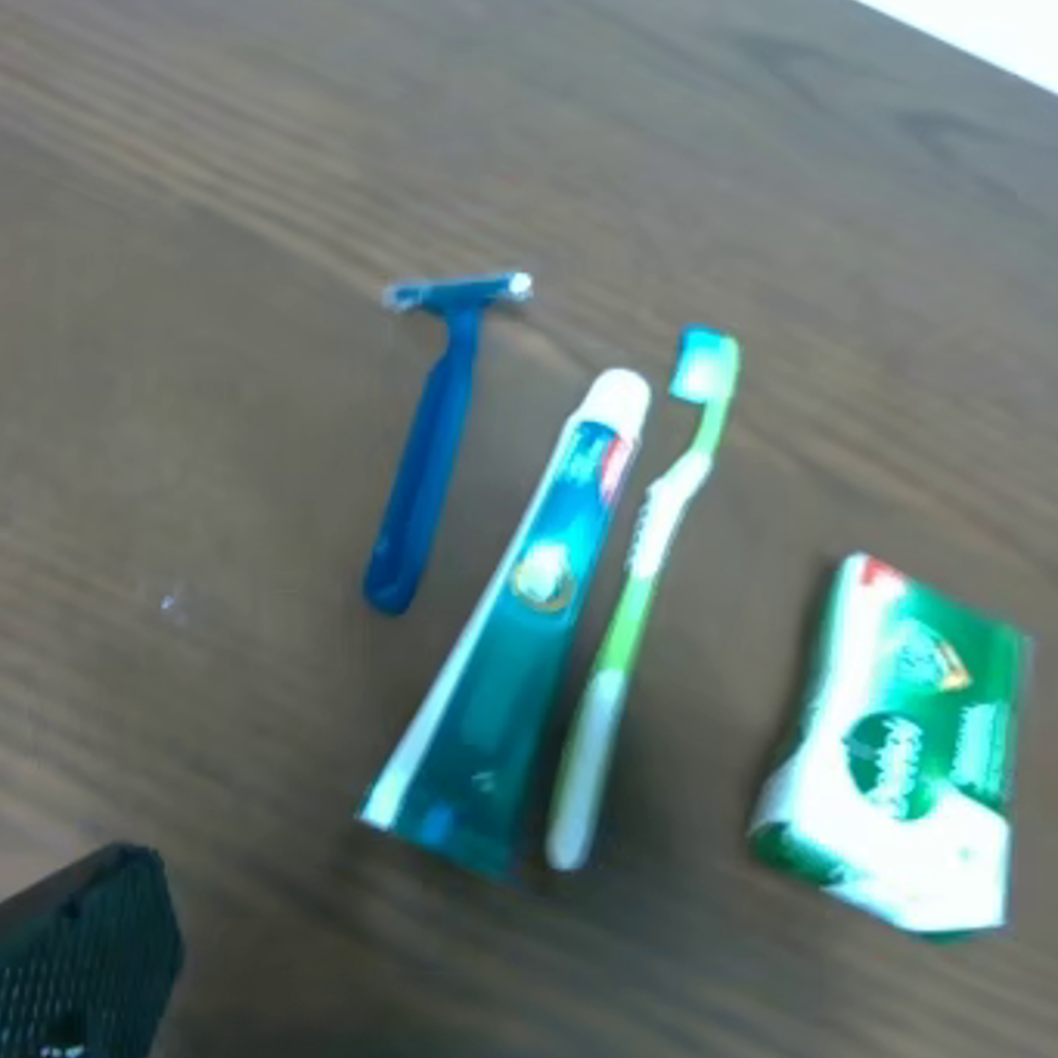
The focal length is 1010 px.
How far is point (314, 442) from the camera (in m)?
0.275
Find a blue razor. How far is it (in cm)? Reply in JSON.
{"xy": [451, 299], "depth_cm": 31.4}
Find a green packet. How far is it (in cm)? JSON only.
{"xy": [879, 817], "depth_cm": 23.3}
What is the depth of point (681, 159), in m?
0.401
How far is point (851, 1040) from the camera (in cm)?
23.0
